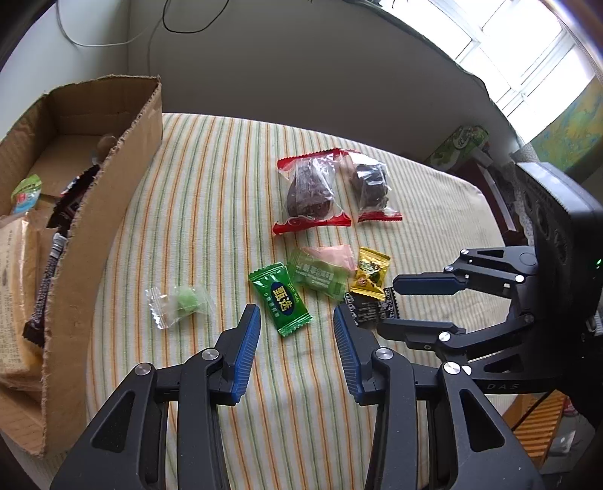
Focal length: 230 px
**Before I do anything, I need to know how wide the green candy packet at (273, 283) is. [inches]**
0.8 inches

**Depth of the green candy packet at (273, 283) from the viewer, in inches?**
5.8 inches

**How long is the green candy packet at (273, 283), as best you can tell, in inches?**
1.8 inches

